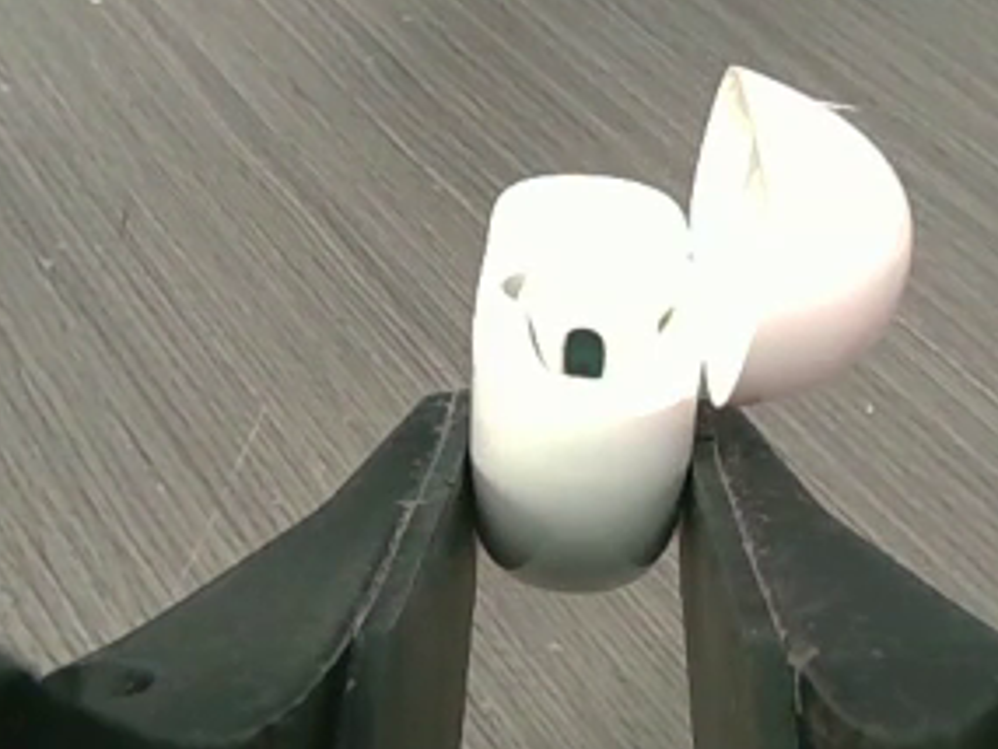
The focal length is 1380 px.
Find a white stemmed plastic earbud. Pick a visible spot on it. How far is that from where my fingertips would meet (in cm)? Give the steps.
Where the fingertips would meet: pixel (577, 429), depth ≈ 14.9 cm
White stemmed plastic earbud: pixel (628, 309), depth ≈ 12.3 cm
Ahead = object depth - fingertip depth = 12.3 - 14.9 = -2.6 cm
Right of the fingertips ≈ 0.5 cm
Down from the fingertips ≈ -1.4 cm
Distance = sqrt(ahead^2 + right^2 + down^2) = sqrt((-2.6)^2 + 0.5^2 + (-1.4)^2) = 3.0 cm
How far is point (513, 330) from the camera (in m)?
0.121
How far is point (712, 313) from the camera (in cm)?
12.3
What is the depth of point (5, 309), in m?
0.331
